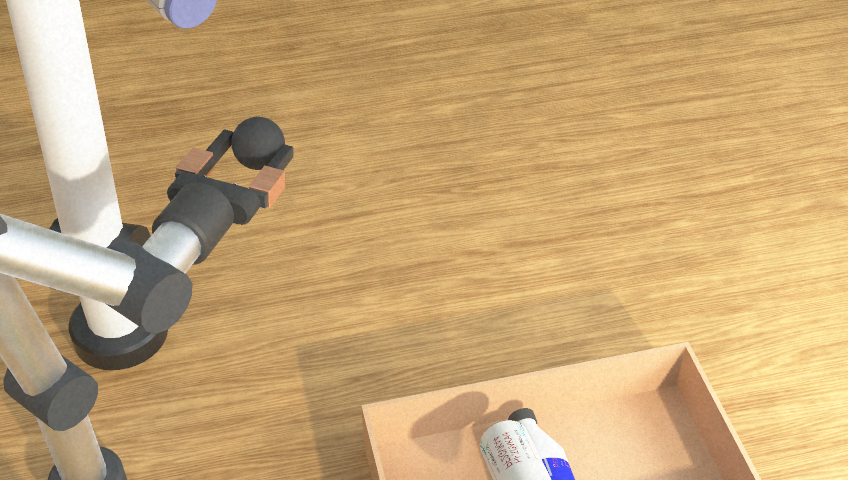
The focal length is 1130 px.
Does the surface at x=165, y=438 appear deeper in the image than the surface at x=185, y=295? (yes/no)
Yes
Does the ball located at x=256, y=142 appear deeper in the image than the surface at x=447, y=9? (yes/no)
No
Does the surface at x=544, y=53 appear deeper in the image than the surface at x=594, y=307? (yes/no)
Yes
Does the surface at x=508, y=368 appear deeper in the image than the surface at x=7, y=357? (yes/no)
Yes
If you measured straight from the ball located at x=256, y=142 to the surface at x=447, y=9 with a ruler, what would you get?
~0.81 m
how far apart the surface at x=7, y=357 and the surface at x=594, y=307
~0.72 m
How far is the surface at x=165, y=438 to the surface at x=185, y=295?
~0.33 m
